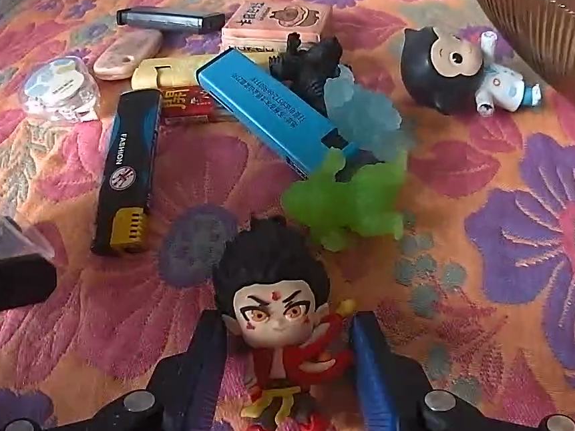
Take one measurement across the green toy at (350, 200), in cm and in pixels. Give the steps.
Actual span ~ 4.0 cm
Edge pixels: (281, 198), (395, 202)
Span in pixels = sqrt((395 - 281)**2 + (202 - 198)**2) = 114 px
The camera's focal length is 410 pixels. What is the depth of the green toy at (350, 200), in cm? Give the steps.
Depth = focal length * actual span / span in pixels = 410 * 4.0 / 114 = 14.4 cm
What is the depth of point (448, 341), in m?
0.122
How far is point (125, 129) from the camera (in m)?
0.170
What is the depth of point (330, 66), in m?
0.188
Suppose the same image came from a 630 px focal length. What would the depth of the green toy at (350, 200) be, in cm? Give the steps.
Depth = focal length * actual span / span in pixels = 630 * 4.0 / 114 = 22.1 cm
